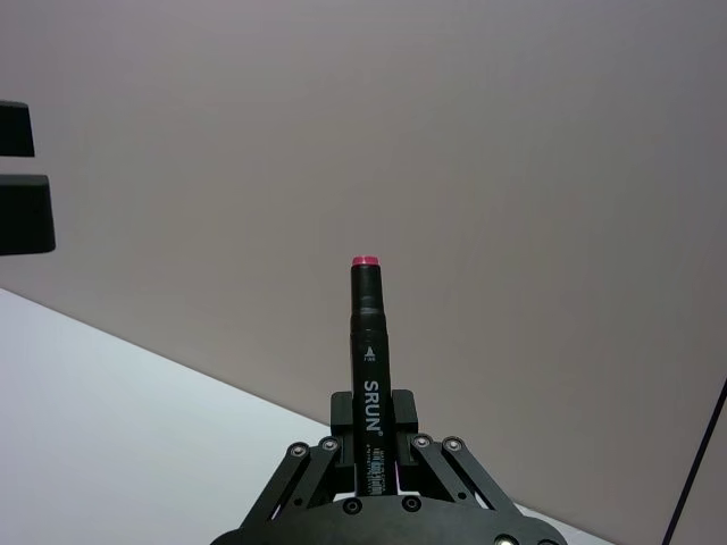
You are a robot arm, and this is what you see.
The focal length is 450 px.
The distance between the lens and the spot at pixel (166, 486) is 38 cm.
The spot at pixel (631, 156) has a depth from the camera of 33 cm.
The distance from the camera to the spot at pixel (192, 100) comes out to 51 cm.
